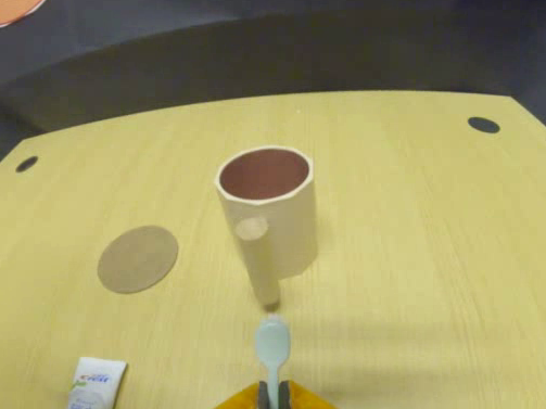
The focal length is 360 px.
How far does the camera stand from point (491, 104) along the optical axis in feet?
1.774

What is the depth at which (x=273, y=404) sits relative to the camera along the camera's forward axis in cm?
11.5

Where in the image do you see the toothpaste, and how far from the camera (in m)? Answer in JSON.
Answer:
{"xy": [90, 406], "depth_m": 0.197}

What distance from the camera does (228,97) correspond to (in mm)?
628

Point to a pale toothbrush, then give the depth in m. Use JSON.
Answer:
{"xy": [273, 344], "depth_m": 0.137}

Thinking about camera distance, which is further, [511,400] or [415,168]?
[415,168]

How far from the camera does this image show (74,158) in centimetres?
54.9

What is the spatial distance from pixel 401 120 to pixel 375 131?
0.062m

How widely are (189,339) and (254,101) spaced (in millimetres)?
493

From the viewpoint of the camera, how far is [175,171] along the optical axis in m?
0.455

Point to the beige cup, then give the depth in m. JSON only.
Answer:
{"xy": [268, 211], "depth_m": 0.238}

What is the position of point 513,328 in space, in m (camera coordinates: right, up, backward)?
(0.199, -0.110, -0.218)

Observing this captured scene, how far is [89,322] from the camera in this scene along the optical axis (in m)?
0.275

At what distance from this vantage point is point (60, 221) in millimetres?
409

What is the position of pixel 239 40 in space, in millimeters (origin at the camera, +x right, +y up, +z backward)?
(-59, 325, -542)

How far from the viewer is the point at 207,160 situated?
0.468 m

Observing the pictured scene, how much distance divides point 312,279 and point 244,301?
62mm

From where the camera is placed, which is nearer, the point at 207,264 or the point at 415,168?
the point at 207,264

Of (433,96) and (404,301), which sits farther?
(433,96)

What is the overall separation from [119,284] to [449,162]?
420 mm

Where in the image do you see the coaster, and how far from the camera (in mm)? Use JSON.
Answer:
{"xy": [138, 258], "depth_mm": 332}
